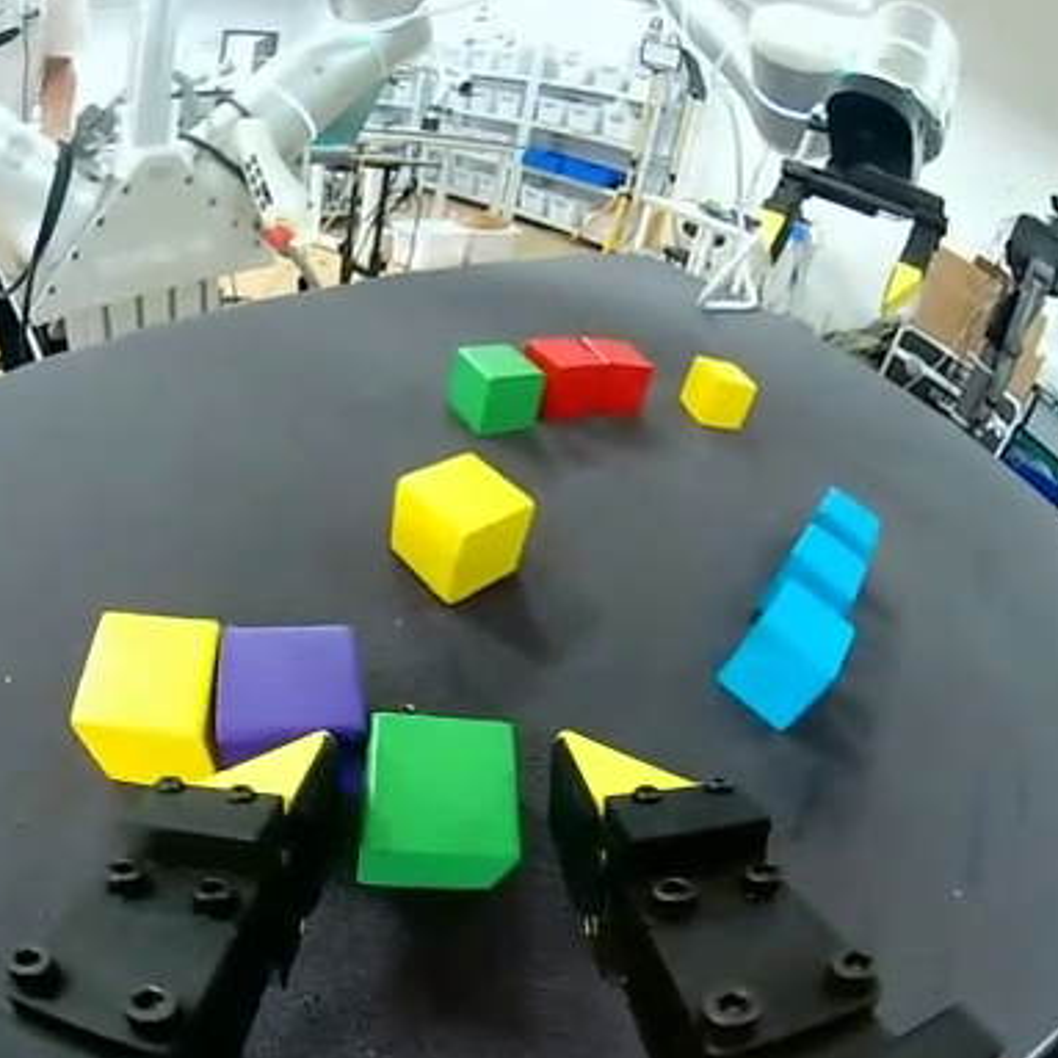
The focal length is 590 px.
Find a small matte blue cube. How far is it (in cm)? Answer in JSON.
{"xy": [788, 661], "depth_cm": 15.2}
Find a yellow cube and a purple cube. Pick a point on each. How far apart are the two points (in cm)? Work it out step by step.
Yellow cube: at (462, 520), depth ≈ 16.3 cm
Purple cube: at (291, 680), depth ≈ 11.4 cm
Difference across the image ≈ 4.8 cm
Depth difference = 16.3 - 11.4 = 4.9 cm
Total distance = sqrt(difference across the image^2 + depth difference^2) = sqrt(4.8^2 + 4.9^2) = 6.9 cm
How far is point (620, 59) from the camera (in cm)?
325.7
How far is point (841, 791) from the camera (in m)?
0.143
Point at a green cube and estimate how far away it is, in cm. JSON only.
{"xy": [443, 805], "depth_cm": 10.0}
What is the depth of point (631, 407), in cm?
30.1
